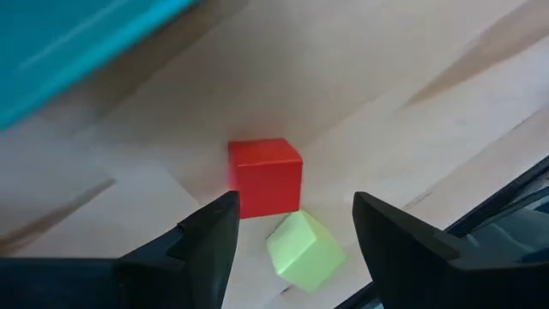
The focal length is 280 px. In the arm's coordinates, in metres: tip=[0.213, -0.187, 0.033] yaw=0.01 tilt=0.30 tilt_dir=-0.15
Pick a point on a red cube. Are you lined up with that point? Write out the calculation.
Red cube: at (264, 175)
Where the gripper would land: (285, 181)
Offset right in the image ~ -0.010 m
Offset up in the image ~ 0.004 m
Image right, in the arm's axes = (cos(yaw), sin(yaw)) = (cos(0.01), sin(0.01)) = (1.000, 0.010)
Image up, in the arm's axes = (-sin(yaw), cos(yaw)) = (-0.010, 1.000)
Move = offset right * image right + offset up * image up = -0.010 * (1.000, 0.010) + 0.004 * (-0.010, 1.000) = (-0.010, 0.004) m
Goal = tip + move = (0.213, -0.187) + (-0.010, 0.004) = (0.203, -0.183) m
Length of the move = sqrt((-0.010)**2 + 0.004**2) = 0.011 m
Lined up (within 0.02 m)? 0.011 < 0.02, so yes
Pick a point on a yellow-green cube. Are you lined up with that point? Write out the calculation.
Yellow-green cube: at (304, 251)
Where the gripper would land: (285, 181)
Offset right in the image ~ 0.011 m
Offset up in the image ~ -0.042 m
Image right, in the arm's axes = (cos(yaw), sin(yaw)) = (cos(0.01), sin(0.01)) = (1.000, 0.010)
Image up, in the arm's axes = (-sin(yaw), cos(yaw)) = (-0.010, 1.000)
Move = offset right * image right + offset up * image up = 0.011 * (1.000, 0.010) + (-0.042) * (-0.010, 1.000) = (0.011, -0.042) m
Goal = tip + move = (0.213, -0.187) + (0.011, -0.042) = (0.224, -0.229) m
Length of the move = sqrt(0.011**2 + (-0.042)**2) = 0.043 m
Lined up (within 0.02 m)? 0.043 >= 0.02, so no
